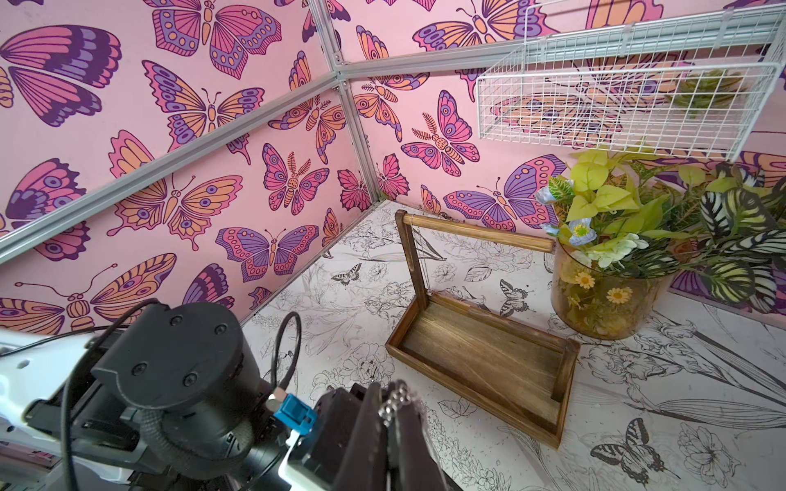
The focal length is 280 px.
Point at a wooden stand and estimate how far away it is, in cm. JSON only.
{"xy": [503, 363], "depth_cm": 49.6}
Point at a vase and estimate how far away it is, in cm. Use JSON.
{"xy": [604, 304], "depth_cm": 42.8}
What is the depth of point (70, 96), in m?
0.472
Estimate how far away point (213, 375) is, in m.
0.146
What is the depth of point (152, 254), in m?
0.611
